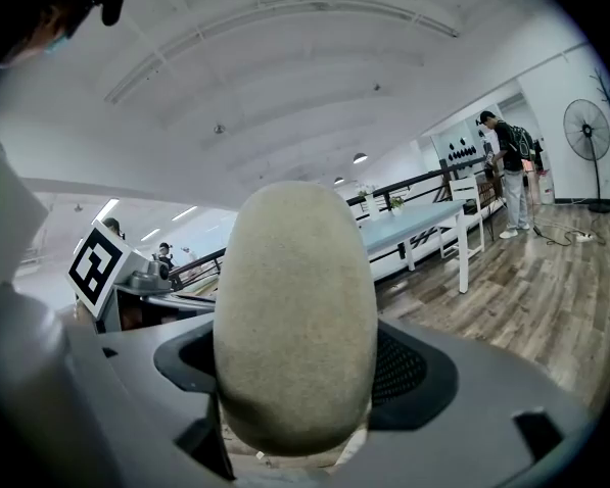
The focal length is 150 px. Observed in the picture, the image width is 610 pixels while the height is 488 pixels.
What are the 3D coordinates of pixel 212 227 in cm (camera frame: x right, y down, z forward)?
(-326.7, -58.3, 490.6)

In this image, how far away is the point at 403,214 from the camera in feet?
3.55

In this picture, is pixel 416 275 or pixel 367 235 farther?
pixel 416 275

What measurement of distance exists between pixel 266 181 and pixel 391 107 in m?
4.65

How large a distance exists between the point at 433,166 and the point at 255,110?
5.54 m

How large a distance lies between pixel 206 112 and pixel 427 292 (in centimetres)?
372.4

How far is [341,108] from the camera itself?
3236 mm

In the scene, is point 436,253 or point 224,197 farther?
point 224,197

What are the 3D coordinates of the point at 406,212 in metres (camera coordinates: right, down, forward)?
(0.821, -0.249, 1.109)

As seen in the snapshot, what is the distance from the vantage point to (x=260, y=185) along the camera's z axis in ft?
16.25

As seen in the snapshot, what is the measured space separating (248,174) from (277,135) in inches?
56.82

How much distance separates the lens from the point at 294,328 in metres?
0.07

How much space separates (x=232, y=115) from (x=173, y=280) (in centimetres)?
288.2

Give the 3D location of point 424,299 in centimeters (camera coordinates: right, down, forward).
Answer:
(104.0, 49.0, 111.1)

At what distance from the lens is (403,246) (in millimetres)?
1780

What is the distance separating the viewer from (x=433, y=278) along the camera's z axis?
50.75 inches

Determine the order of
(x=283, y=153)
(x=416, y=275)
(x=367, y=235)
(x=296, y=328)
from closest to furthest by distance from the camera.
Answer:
(x=296, y=328), (x=367, y=235), (x=416, y=275), (x=283, y=153)

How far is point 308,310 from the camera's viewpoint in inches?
3.07

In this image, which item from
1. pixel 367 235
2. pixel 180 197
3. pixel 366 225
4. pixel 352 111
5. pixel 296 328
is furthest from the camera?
pixel 352 111

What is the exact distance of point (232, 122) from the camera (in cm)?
228.0

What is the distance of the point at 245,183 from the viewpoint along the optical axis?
14.392 ft

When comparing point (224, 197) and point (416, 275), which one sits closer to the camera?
point (416, 275)

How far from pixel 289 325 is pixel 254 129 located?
4198mm
